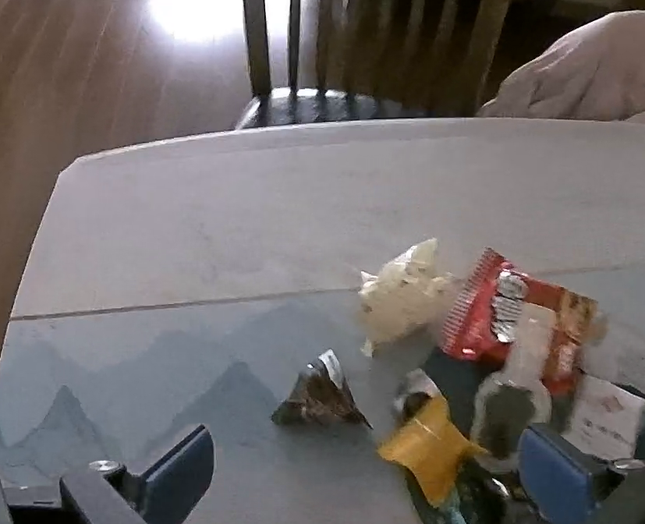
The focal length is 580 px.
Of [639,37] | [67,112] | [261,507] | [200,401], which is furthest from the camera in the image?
[67,112]

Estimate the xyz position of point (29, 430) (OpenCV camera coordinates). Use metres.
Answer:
(-0.219, 0.120, 0.380)

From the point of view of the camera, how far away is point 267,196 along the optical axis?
50.3 centimetres

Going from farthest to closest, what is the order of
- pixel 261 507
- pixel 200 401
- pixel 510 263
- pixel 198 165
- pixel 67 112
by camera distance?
pixel 67 112, pixel 198 165, pixel 510 263, pixel 200 401, pixel 261 507

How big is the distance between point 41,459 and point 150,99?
1.56m

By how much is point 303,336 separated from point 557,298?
191mm

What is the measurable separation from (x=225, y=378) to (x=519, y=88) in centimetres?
68.2

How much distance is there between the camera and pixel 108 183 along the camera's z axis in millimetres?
511

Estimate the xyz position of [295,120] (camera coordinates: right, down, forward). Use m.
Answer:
(-0.051, -0.253, 1.026)

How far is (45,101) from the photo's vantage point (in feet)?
5.77

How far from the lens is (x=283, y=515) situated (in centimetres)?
35.5

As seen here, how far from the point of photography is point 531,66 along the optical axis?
0.82 metres

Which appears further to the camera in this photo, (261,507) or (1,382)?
(1,382)

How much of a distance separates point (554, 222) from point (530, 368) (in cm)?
17.0

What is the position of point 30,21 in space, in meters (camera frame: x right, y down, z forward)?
(-1.232, -1.014, 2.081)

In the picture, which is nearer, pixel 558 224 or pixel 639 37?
pixel 558 224

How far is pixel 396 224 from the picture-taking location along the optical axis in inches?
19.17

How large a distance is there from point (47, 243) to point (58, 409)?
0.16 m

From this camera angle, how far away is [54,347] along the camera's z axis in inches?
16.47

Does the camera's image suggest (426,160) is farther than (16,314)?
Yes

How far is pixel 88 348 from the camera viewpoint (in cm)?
41.9

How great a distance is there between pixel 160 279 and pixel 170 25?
1.83 meters

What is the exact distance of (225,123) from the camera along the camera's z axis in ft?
5.50
